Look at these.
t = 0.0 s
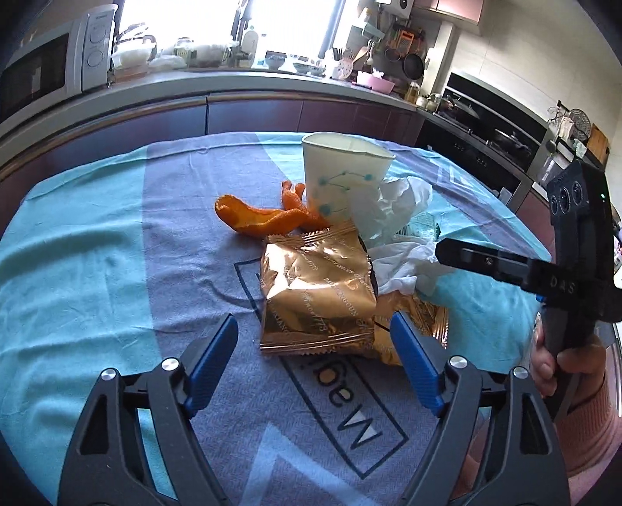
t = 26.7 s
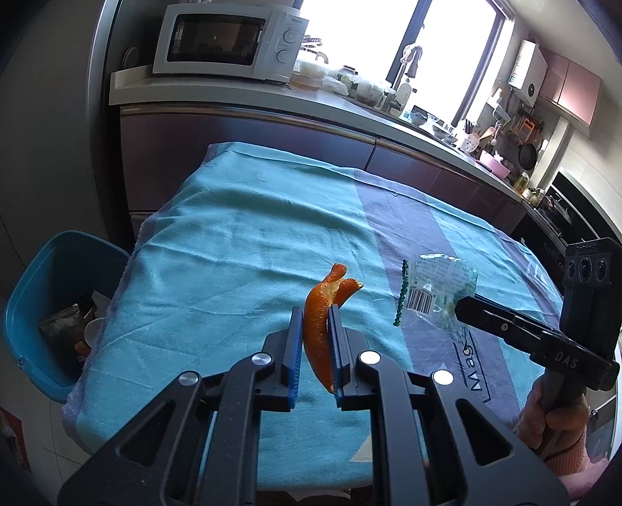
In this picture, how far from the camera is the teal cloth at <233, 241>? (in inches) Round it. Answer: About 9 in.
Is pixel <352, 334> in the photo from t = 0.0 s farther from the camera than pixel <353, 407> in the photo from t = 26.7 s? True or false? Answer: True.
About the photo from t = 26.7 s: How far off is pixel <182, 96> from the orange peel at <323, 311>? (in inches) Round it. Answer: About 22 in.
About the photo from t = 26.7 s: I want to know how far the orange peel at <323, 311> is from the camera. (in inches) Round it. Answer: About 5 in.
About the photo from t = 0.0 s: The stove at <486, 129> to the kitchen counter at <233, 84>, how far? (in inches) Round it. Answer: About 64 in.
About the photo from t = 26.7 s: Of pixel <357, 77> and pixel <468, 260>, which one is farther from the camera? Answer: Pixel <357, 77>.
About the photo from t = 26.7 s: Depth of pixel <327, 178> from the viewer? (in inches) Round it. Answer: About 15 in.
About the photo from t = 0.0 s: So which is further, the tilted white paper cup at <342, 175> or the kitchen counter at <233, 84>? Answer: The kitchen counter.
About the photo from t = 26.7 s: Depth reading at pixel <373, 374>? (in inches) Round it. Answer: About 3 in.
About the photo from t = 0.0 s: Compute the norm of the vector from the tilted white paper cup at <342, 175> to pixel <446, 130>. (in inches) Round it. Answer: About 59 in.
